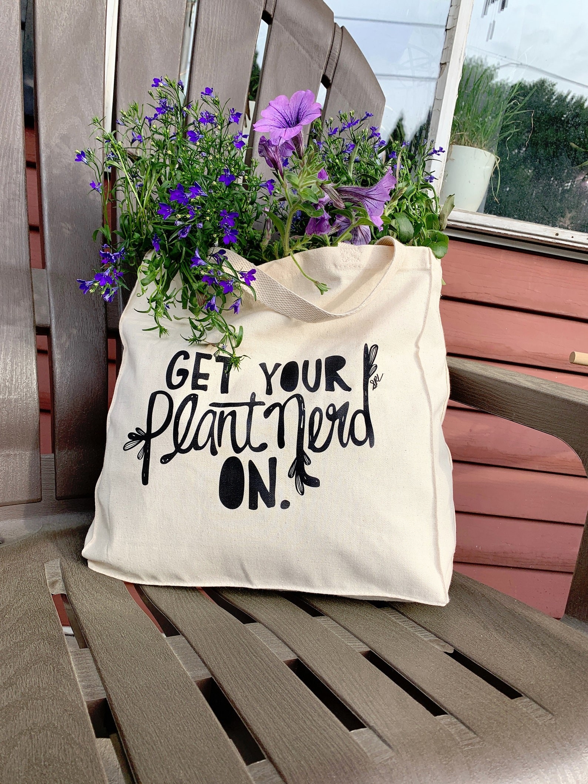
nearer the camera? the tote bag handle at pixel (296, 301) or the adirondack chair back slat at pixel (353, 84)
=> tote bag handle
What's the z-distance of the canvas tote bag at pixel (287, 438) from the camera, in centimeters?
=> 86
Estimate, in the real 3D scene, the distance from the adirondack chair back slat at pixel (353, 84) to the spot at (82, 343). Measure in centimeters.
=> 55
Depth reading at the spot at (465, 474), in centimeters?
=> 150
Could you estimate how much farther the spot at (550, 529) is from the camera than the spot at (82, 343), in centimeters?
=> 57
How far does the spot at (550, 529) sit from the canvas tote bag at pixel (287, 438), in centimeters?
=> 91
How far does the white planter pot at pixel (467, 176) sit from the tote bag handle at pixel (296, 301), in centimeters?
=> 68
